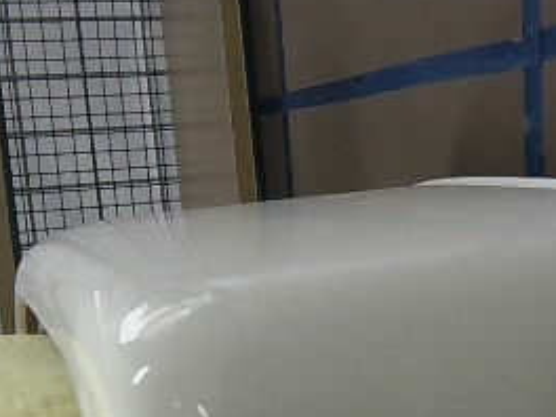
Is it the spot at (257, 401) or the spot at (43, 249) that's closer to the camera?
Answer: spot at (257, 401)
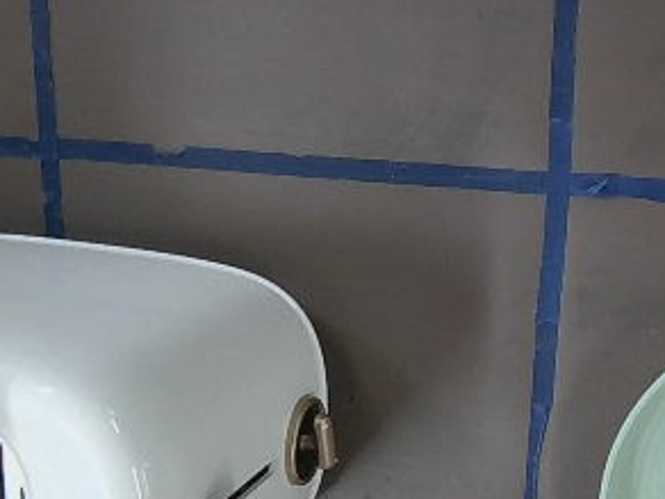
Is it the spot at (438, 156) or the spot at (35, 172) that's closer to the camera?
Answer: spot at (438, 156)
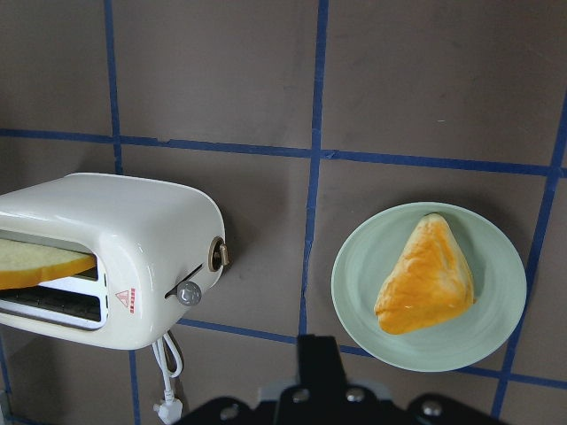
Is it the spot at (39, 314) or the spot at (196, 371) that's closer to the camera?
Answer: spot at (39, 314)
